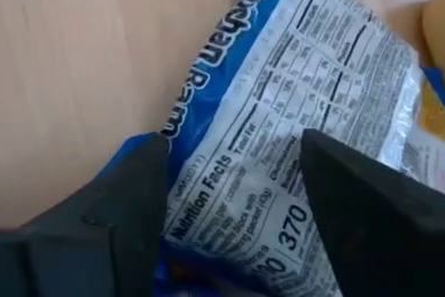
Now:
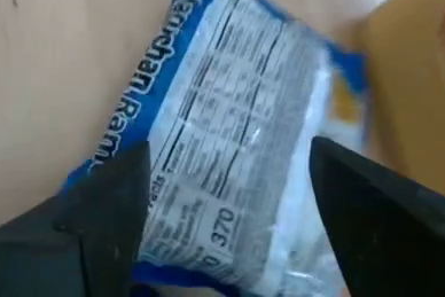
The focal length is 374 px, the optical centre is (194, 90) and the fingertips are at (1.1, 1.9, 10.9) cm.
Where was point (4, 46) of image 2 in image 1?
[24, 30]
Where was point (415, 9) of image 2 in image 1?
out of view
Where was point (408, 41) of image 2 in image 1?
out of view
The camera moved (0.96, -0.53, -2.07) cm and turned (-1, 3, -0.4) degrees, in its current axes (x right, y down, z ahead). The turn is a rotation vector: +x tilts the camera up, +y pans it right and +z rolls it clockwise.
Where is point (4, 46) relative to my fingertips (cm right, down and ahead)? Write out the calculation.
In image 1: (24, 30)
Lens distortion: small
Corrected for the turn = (24, 30) rotated by (1, -3, 0.4) degrees = (0, 20)
Shift in y = 20 - 46 = -26 px
Pixels from centre = 20 - 90 = -70 px
Depth = (focal length × move down - pixels from centre × move ahead) / shift = (374 × (-0.53) - (-70) × (-2.07)) / (-26) = (-198.22 - 144.9) / (-26) = -343.12 / (-26) = 13.2 cm
Right of the camera = (x - centre x) × depth / focal length = (4 - 194) × 13.2 / 374 = -6.7 cm
Down from the camera = (y - centre y) × depth / focal length = (46 - 90) × 13.2 / 374 = -1.6 cm
Offset = (right, down, depth) - fingertips = (-6.7, -1.6, 13.2) - (1.1, 1.9, 10.9) = (-7.8, -3.5, 2.3) cm
Would closing now pinch that exact spot? no
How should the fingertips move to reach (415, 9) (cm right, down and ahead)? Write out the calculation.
In image 1: out of view, so can't triangulate
Estimated depth ≈ 19.4 cm
Right of the camera ≈ 11.6 cm
Down from the camera ≈ -4.3 cm
Offset = (right, down, depth) - fingertips = (11.6, -4.3, 19.4) - (1.1, 1.9, 10.9) = (10.5, -6.2, 8.5) cm
Would closing now pinch that exact spot? no
